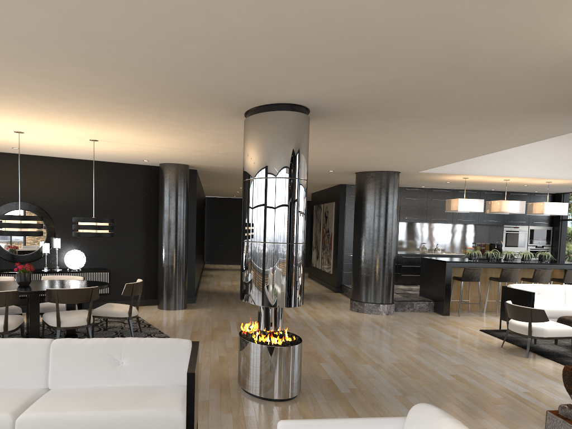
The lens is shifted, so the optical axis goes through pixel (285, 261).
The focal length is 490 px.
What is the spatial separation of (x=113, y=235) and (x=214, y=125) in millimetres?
2384

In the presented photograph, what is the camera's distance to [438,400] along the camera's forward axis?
4797 mm

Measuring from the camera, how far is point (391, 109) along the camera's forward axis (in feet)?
14.8

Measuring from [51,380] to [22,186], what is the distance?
6206 mm

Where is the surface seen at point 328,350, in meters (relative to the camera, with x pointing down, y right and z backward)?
(1.19, 0.57, -6.61)

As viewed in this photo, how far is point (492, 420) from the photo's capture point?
433cm

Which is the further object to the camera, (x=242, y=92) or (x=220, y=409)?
(x=220, y=409)

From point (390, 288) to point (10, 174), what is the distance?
7.04m

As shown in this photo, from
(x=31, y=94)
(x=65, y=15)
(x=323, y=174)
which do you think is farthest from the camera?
(x=323, y=174)

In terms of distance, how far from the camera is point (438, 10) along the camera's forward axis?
8.05ft

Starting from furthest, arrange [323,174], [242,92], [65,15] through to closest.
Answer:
[323,174]
[242,92]
[65,15]

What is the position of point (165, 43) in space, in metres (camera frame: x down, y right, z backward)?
(-1.34, -0.74, -3.03)

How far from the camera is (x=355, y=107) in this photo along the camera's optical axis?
447cm

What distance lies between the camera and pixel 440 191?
498 inches

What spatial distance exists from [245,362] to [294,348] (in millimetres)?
532

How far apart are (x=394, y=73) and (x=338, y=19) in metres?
0.99

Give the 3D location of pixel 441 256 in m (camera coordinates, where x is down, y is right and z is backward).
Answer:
(-0.15, 4.02, -12.77)

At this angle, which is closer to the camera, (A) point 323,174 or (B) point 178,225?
(B) point 178,225

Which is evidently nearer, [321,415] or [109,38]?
[109,38]

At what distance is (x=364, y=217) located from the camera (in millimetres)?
9507

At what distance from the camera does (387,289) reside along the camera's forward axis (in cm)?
943

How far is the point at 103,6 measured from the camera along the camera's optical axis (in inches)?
99.4

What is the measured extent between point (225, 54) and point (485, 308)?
28.0 ft
